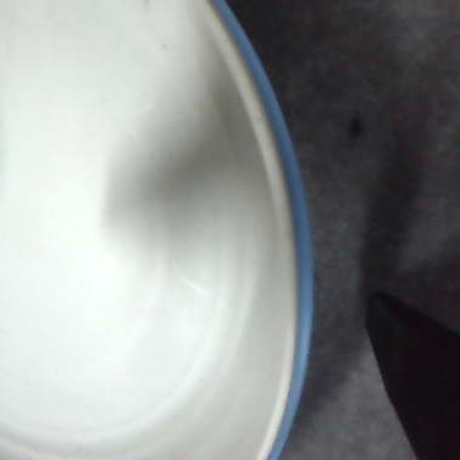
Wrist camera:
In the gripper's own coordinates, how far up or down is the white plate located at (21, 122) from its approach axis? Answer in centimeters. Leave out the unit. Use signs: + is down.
-2.9
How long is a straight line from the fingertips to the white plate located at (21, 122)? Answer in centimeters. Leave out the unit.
7.6
